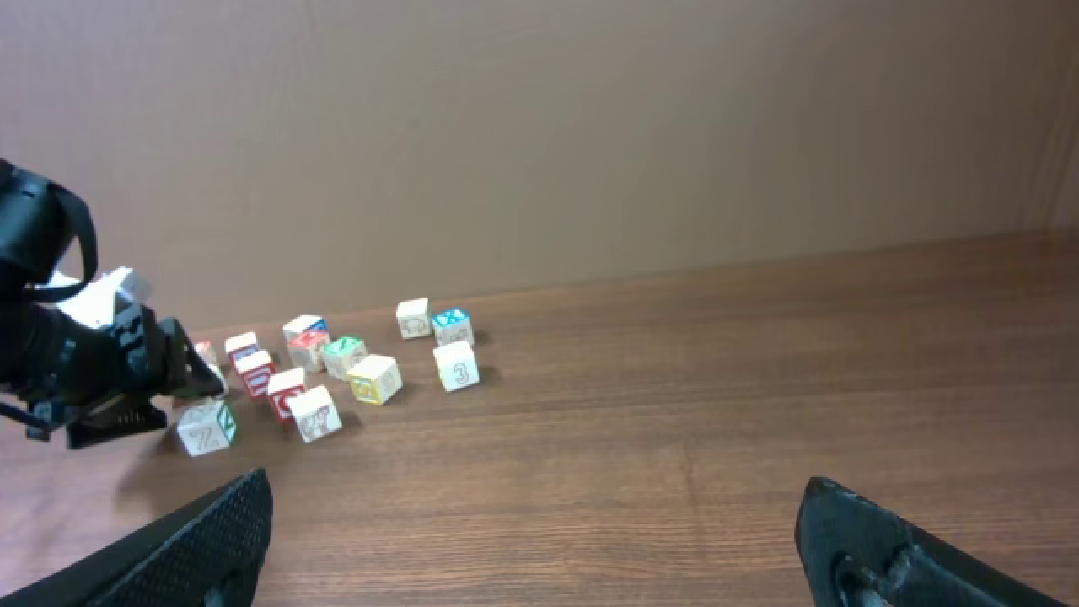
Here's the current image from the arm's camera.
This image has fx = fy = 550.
Question: Which image half, right or left, should the arm drop a lid in so it is on the other side from the baseball cube located at column 376, row 373?
Answer: right

Question: Someone sharing the camera's viewpoint is told to glance toward the outlined-A cube located at column 343, row 353. With 12 o'clock straight ahead, should they glance nearer 3 o'clock or 9 o'clock?
Answer: 9 o'clock

Question: Looking at this photo directly, which side of the picture is the baseball cube located at column 376, row 373 on, left or right?
Answer: left

Question: If the image were flipped top to bottom before planning, on which side, right or left, would the outlined-A cube located at column 343, row 353 appear?
Answer: left

